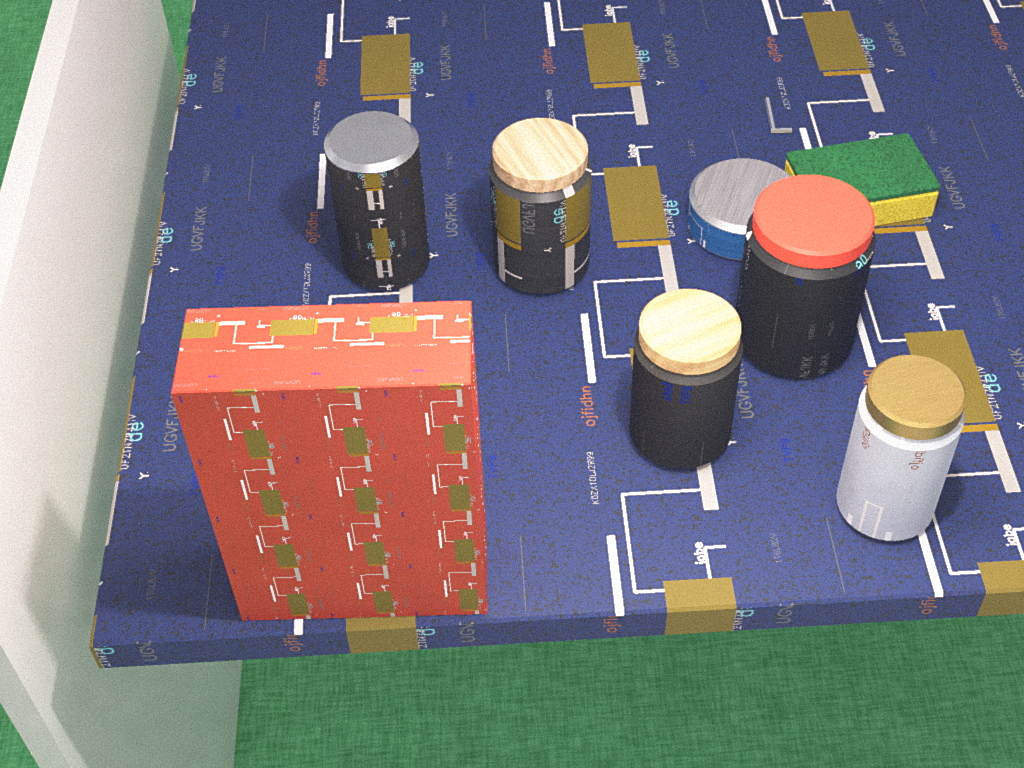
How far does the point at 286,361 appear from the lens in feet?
2.390

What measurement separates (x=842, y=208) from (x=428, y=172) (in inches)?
14.26

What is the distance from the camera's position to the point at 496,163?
0.986 meters

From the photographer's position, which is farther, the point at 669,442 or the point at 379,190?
the point at 379,190

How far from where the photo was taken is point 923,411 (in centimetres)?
82.4

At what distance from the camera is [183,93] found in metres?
1.228

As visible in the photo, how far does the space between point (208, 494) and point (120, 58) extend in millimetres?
576

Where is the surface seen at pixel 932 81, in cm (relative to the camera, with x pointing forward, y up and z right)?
(121.3, 25.7, 35.7)

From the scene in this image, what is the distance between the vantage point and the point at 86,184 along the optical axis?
108.9cm

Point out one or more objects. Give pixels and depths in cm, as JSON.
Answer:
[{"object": "hex key", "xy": [772, 122], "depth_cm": 117.6}, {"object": "can", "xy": [378, 199], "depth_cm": 99.1}]

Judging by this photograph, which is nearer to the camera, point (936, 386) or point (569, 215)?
point (936, 386)

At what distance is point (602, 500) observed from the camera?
0.933 m

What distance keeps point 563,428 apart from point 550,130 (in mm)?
210

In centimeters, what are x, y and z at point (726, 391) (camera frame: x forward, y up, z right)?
(89.6, -0.5, 13.4)

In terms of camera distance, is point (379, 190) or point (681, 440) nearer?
point (681, 440)

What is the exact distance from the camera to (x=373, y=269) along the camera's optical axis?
104.3 centimetres

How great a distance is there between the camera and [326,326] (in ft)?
2.441

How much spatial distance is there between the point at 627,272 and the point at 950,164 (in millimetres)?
288
